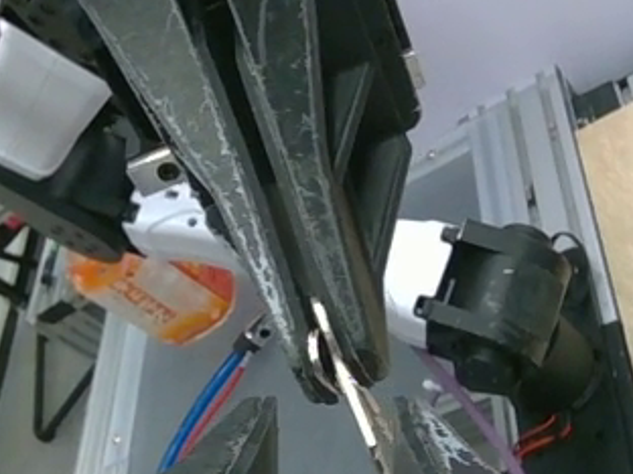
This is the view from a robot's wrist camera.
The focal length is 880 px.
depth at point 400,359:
68.6 centimetres
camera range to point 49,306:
129.1 centimetres
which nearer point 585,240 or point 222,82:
point 222,82
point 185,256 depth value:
54.7 centimetres
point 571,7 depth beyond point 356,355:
55.2 centimetres
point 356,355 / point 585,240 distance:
51.6 centimetres
